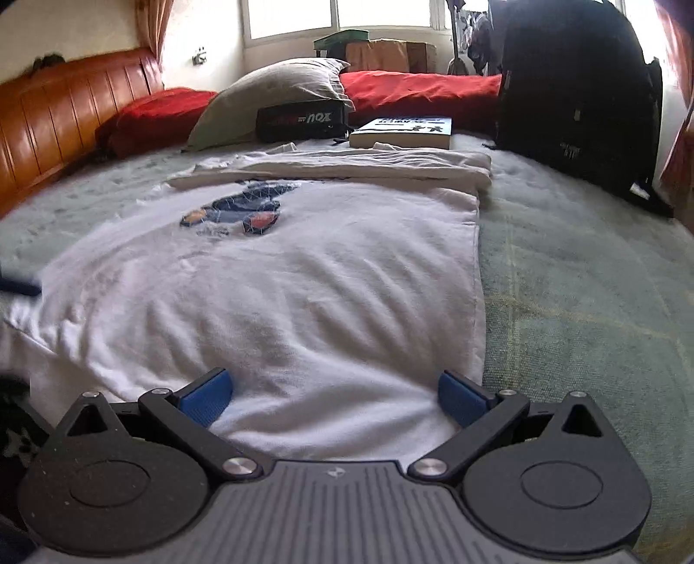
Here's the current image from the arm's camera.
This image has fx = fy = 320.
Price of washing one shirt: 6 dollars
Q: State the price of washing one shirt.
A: Washing one shirt costs 6 dollars.
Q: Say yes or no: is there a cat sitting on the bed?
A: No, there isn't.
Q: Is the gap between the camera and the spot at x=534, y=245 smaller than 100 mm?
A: no
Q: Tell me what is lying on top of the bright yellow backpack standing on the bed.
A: The large bag standing on the bed is black, not bright yellow.
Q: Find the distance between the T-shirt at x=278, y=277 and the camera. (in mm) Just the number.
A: 204
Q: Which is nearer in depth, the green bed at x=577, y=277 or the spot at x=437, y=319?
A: spot at x=437, y=319
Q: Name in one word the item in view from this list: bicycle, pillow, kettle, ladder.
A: Pillow
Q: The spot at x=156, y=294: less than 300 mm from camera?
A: yes
